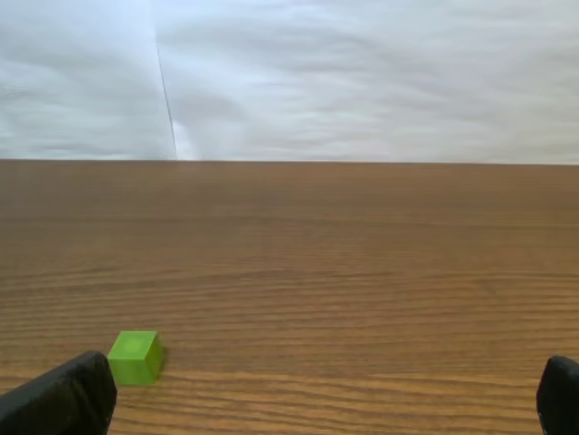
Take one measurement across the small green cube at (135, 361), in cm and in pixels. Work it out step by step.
True span ≈ 3.5 cm
Endpoints: (135, 331), (135, 383)
Span in the image = 383 - 331 = 52 px
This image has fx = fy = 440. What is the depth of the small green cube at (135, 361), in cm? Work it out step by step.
Depth = focal length × true span / span in the image = 440 × 3.5 / 52 = 29.6 cm
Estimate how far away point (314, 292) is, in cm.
38.5
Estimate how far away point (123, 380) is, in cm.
29.9
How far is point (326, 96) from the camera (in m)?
0.586
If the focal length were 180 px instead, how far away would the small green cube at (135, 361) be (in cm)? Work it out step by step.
Depth = focal length × true span / span in the image = 180 × 3.5 / 52 = 12.1 cm
